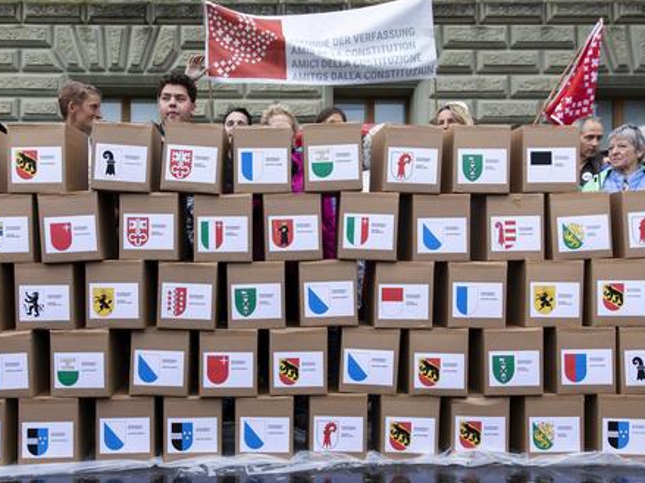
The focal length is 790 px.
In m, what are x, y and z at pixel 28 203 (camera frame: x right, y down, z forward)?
(-1.34, -0.17, 3.53)

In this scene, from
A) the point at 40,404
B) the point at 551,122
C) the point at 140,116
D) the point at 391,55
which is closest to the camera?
the point at 40,404

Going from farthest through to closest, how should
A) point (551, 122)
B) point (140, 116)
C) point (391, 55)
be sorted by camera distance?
point (140, 116) → point (551, 122) → point (391, 55)

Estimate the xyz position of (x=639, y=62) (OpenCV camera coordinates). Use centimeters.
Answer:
(325, -184, 841)

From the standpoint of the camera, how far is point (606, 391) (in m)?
3.81

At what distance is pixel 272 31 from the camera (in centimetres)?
424

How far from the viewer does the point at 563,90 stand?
528 cm

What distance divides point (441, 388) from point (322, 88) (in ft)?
16.8

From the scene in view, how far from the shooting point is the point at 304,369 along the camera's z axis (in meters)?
3.71

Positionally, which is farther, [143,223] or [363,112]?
[363,112]

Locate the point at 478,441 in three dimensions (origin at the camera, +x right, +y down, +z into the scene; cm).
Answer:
(73, 94, 380)

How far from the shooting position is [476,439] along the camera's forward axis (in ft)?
12.5

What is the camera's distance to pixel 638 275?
12.4ft

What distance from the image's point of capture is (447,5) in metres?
8.25

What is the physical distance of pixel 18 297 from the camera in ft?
11.7

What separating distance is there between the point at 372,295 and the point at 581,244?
0.99 metres

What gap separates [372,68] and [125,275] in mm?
1695

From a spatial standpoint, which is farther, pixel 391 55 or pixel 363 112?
pixel 363 112

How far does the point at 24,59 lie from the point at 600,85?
6.06 m

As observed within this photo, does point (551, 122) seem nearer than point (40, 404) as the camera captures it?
No

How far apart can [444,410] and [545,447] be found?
0.49 metres

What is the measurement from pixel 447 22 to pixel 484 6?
1.32 ft

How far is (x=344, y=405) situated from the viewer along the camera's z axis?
12.3ft
